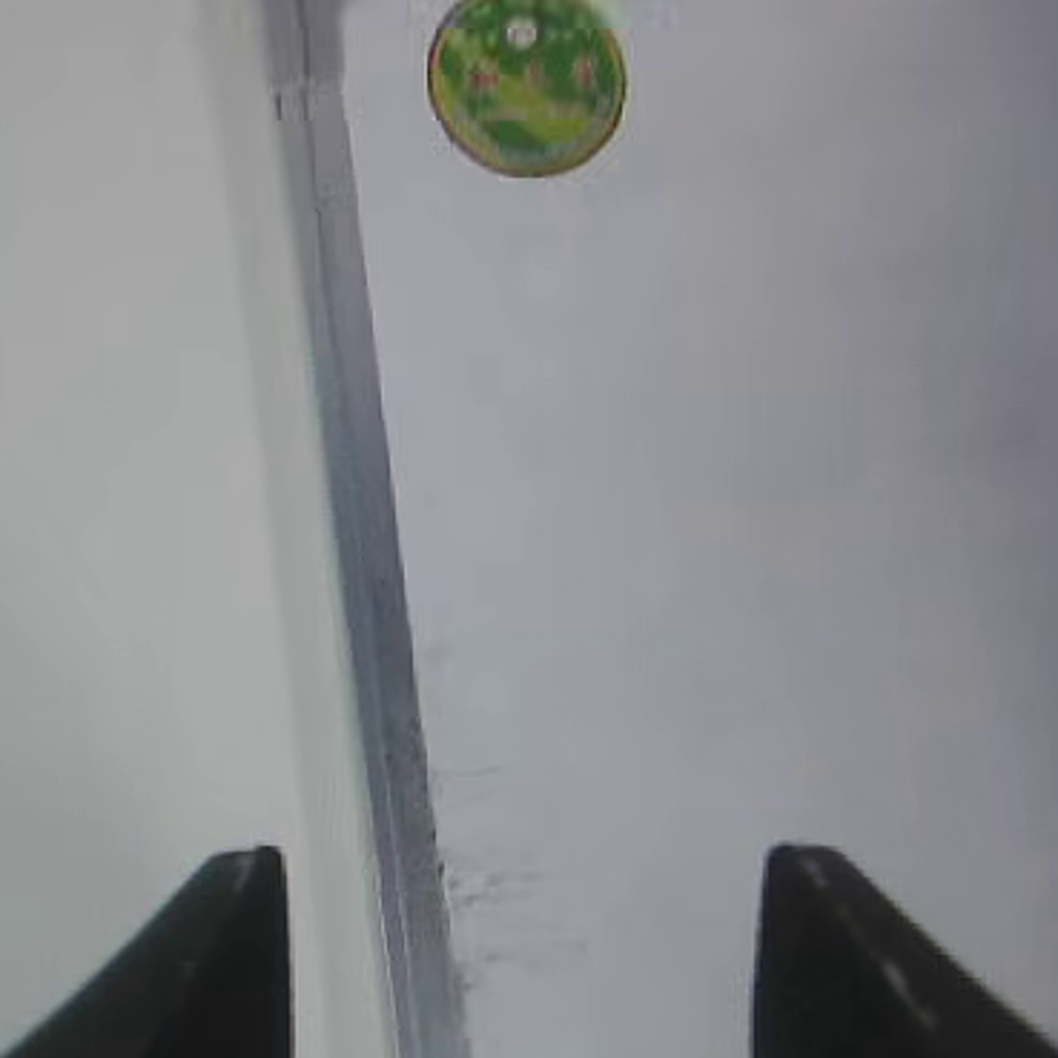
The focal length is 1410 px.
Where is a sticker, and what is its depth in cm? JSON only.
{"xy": [529, 70], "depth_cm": 38.4}
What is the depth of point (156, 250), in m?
0.371
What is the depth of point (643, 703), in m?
0.376
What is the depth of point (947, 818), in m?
0.383
